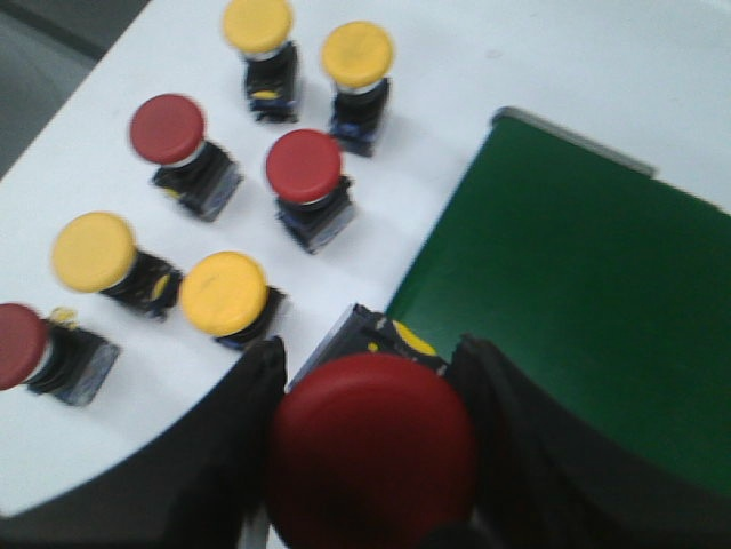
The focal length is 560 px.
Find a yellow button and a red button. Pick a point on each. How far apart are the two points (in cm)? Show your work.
Yellow button: pixel (95, 252), depth: about 25.6 cm
Red button: pixel (303, 160), depth: about 26.7 cm
Offset in the image plane: about 10.3 cm
Depth offset = 26.7 - 25.6 = 1.1 cm
Straight-line distance = sqrt(offset in the image plane^2 + depth offset^2) = sqrt(10.3^2 + 1.1^2) = 10.4 cm
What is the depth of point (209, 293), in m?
0.25
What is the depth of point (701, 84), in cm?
35.6
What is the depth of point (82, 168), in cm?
35.6
